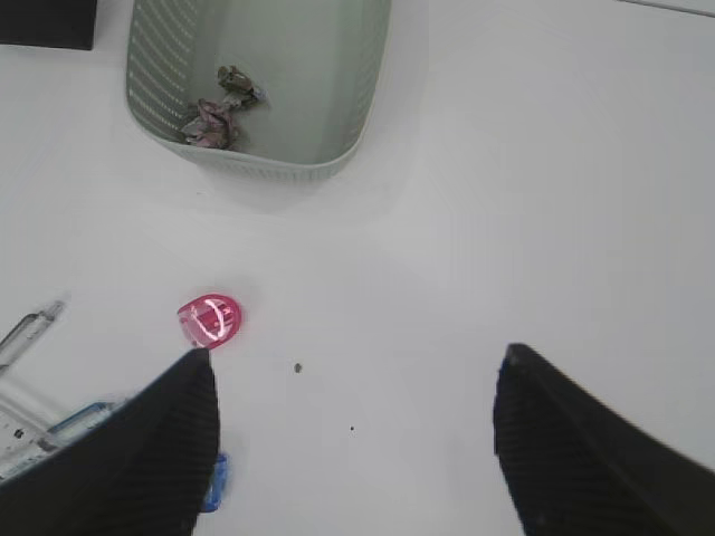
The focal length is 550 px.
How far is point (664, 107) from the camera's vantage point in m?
0.445

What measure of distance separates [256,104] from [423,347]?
0.742ft

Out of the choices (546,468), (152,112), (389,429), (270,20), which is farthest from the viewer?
(270,20)

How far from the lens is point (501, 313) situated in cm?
41.7

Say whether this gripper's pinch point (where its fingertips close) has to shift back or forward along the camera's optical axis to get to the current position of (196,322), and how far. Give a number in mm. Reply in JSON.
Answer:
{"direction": "forward", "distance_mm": 267}

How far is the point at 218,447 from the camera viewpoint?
0.381ft

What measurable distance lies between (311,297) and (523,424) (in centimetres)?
31.6

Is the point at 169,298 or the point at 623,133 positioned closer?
the point at 169,298

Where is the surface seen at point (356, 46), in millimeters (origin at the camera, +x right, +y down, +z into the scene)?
(-2, -158, 435)

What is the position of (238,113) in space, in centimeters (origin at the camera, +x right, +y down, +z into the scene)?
(-9.3, -10.2, 42.3)

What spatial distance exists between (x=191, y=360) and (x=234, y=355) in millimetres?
304

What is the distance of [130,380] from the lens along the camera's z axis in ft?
1.296

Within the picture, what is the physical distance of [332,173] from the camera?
1.271ft

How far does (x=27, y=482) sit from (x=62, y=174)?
394mm

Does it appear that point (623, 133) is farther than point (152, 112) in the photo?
Yes

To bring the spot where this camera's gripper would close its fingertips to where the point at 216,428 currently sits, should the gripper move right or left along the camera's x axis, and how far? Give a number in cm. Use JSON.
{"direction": "left", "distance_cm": 2.9}

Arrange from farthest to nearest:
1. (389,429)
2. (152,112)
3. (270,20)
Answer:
(270,20)
(389,429)
(152,112)

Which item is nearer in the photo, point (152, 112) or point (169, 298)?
point (152, 112)

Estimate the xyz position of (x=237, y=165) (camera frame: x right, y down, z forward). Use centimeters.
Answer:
(-7.8, -5.1, 35.0)

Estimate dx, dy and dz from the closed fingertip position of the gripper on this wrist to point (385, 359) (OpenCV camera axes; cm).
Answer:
(2.1, 5.8, 28.6)

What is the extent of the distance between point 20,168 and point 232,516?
0.975ft

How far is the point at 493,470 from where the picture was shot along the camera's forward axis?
0.401 m

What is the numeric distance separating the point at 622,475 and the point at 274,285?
0.353 metres

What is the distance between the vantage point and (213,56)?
0.429 meters

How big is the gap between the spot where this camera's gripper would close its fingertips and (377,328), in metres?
0.291

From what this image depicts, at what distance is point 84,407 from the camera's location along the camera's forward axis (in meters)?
0.390

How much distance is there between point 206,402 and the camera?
0.350 ft
